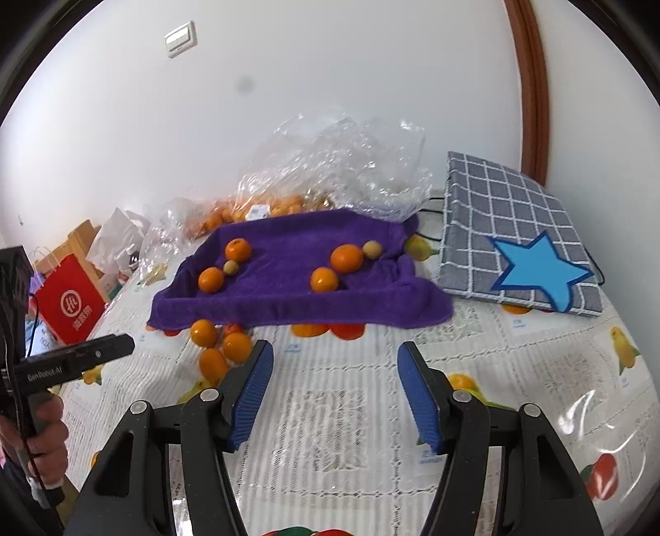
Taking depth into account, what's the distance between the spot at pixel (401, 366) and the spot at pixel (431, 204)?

approx. 400 mm

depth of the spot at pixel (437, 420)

approx. 66 mm

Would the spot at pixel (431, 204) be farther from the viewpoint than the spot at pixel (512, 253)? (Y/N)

Y

